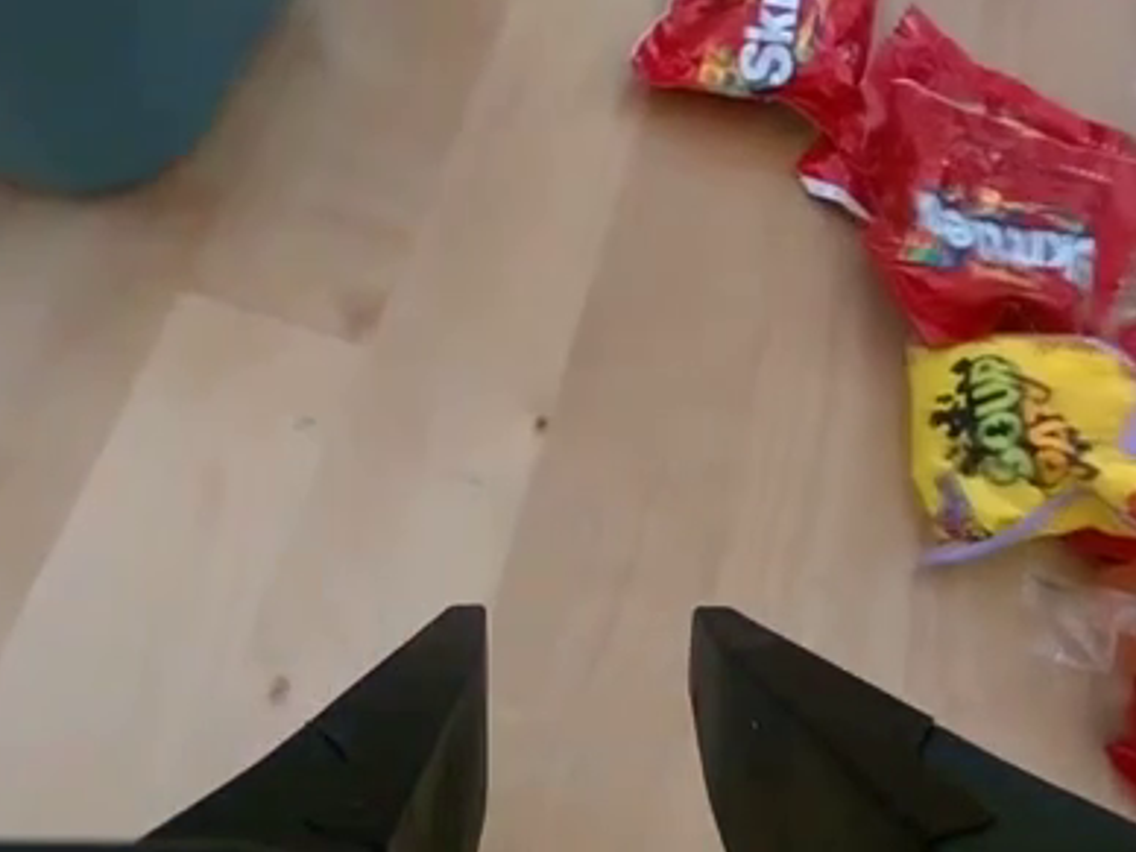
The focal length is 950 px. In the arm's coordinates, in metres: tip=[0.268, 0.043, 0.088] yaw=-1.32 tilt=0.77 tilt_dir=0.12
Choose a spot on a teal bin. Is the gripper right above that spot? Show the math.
Teal bin: at (57, 77)
Where the gripper would land: (516, 758)
Error right in the picture ≈ -0.097 m
Error up in the picture ≈ 0.121 m
Picture right, in the arm's axes = (cos(yaw), sin(yaw)) = (cos(-1.32), sin(-1.32)) = (0.248, -0.969)
Picture up, in the arm's axes = (-sin(yaw), cos(yaw)) = (0.969, 0.248)
Move = error right * picture right + error up * picture up = -0.097 * (0.248, -0.969) + 0.121 * (0.969, 0.248) = (0.093, 0.124) m
Goal = tip + move = (0.268, 0.043) + (0.093, 0.124) = (0.361, 0.167) m
Distance to move = sqrt(0.093^2 + 0.124^2) = 0.155 m
Lined up (within 0.02 m)? 0.155 >= 0.02, so no
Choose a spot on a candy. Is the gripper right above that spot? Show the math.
Candy: at (759, 36)
Where the gripper would land: (516, 758)
Error right in the picture ≈ 0.065 m
Error up in the picture ≈ 0.190 m
Picture right, in the arm's axes = (cos(yaw), sin(yaw)) = (cos(-1.32), sin(-1.32)) = (0.248, -0.969)
Picture up, in the arm's axes = (-sin(yaw), cos(yaw)) = (0.969, 0.248)
Move = error right * picture right + error up * picture up = 0.065 * (0.248, -0.969) + 0.190 * (0.969, 0.248) = (0.200, -0.016) m
Goal = tip + move = (0.268, 0.043) + (0.200, -0.016) = (0.468, 0.027) m
Distance to move = sqrt(0.200^2 + (-0.016)^2) = 0.201 m
Lined up (within 0.02 m)? 0.201 >= 0.02, so no
